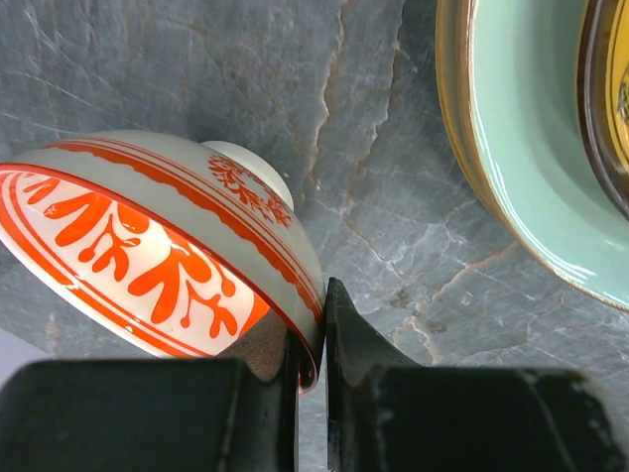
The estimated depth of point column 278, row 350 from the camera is 8.0 centimetres.
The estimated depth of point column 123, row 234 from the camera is 15.1 centimetres.
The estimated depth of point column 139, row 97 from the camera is 16.2 centimetres.
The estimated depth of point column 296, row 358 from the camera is 7.5 centimetres.
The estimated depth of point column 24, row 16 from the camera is 15.2 centimetres.
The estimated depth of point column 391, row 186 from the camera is 16.0 centimetres.
